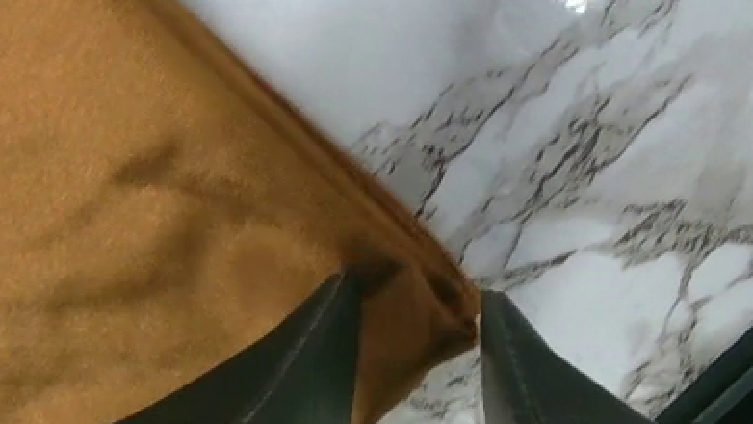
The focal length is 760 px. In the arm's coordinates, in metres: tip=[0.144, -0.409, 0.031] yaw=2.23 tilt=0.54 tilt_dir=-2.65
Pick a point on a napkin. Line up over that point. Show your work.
Napkin: pixel (56, 187)
Spot straight below the gripper: (410, 284)
Error right in the picture ≈ -0.069 m
Error up in the picture ≈ 0.023 m
Picture right, in the arm's axes = (cos(yaw), sin(yaw)) = (cos(2.23), sin(2.23)) = (-0.612, 0.790)
Picture up, in the arm's axes = (-sin(yaw), cos(yaw)) = (-0.790, -0.612)
Move = error right × picture right + error up × picture up = -0.069 × (-0.612, 0.790) + 0.023 × (-0.790, -0.612) = (0.024, -0.069) m
Target = tip + move = (0.144, -0.409) + (0.024, -0.069) = (0.168, -0.478) m
Length of the move = √(0.024² + (-0.069)²) = 0.073 m
Lined up before moving (within 0.02 m)? 0.073 ≥ 0.02, so no
